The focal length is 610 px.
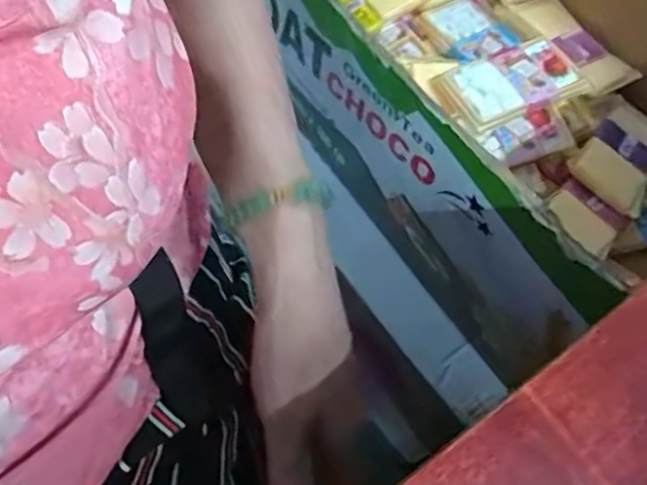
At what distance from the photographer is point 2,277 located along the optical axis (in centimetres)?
18.4

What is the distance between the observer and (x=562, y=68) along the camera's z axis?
24.39 inches

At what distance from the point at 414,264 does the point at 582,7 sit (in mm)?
418

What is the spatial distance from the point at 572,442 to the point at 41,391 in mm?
187

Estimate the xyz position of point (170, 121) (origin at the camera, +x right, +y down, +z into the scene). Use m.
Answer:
(-0.058, -0.046, 0.226)

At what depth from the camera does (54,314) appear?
20.6cm

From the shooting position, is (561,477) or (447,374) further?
(447,374)

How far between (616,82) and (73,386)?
0.629 m

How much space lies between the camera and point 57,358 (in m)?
0.238

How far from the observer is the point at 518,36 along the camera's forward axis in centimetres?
66.8

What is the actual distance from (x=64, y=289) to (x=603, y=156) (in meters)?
0.563

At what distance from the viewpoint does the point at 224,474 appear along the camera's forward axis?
31.7cm

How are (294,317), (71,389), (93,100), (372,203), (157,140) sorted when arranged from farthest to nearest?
(372,203), (294,317), (71,389), (157,140), (93,100)

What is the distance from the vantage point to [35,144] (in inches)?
7.06

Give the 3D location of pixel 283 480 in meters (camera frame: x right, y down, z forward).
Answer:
(-0.019, 0.108, 0.288)

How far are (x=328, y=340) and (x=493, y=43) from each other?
0.507 meters

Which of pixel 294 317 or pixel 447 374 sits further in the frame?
pixel 447 374

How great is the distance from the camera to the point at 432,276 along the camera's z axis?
58.0cm

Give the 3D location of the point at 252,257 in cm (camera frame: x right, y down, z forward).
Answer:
(-3.4, 0.7, 29.6)

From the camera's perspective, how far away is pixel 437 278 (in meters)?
0.573

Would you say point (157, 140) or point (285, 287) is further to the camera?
point (285, 287)

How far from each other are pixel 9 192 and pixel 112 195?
0.036 meters

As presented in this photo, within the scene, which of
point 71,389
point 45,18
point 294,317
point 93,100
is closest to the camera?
point 45,18
